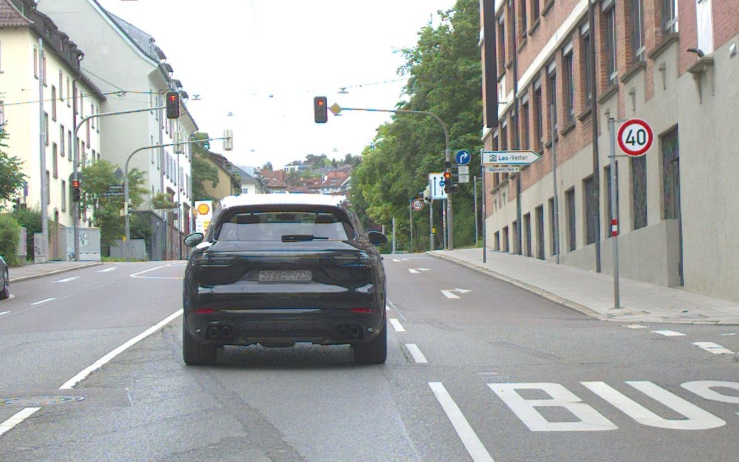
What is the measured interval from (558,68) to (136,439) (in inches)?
1887

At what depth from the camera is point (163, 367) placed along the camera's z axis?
2033 centimetres

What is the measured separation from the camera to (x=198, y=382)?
18.8 m

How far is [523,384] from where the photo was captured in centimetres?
1821

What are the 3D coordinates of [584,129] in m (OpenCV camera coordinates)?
(5.59, -2.62, 55.28)

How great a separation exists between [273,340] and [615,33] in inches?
1174

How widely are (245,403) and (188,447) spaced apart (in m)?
2.87

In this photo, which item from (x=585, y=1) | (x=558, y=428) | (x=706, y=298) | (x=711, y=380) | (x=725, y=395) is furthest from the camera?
(x=585, y=1)

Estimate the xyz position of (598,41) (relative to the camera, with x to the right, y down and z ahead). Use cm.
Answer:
(556, -457, 5164)

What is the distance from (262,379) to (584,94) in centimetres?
3751

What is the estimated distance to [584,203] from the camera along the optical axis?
55.2 meters

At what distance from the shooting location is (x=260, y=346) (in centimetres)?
2020

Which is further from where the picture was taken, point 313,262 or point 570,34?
point 570,34

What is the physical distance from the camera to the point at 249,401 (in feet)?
55.1

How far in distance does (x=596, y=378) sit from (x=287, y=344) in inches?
114

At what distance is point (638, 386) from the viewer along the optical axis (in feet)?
58.6

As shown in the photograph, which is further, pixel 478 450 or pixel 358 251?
pixel 358 251

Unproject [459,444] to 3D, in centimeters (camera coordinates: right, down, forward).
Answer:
(57, 136, 1365)

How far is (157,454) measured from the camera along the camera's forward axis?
1326 cm

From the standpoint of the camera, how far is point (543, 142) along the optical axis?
60.7m

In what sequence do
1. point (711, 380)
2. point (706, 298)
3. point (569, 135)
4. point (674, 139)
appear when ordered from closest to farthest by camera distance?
1. point (711, 380)
2. point (706, 298)
3. point (674, 139)
4. point (569, 135)

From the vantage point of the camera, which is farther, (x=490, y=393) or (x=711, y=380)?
(x=711, y=380)

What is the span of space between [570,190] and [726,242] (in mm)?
24058
